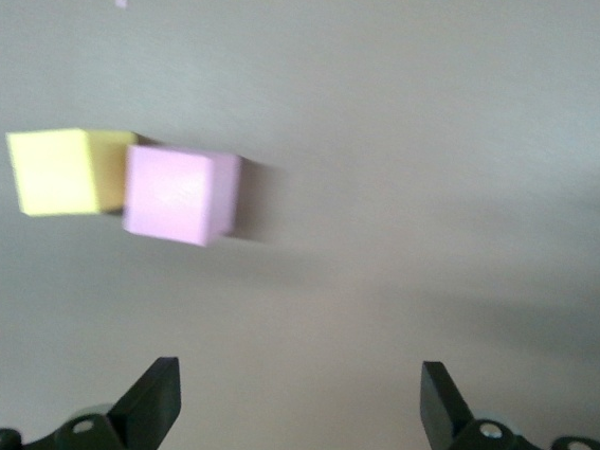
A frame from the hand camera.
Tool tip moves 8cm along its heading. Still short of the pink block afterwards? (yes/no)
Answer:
Yes.
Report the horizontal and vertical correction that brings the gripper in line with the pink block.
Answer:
Pointing the fingers straight at the pink block calls for a shift of 9.3cm left and 7.4cm up.
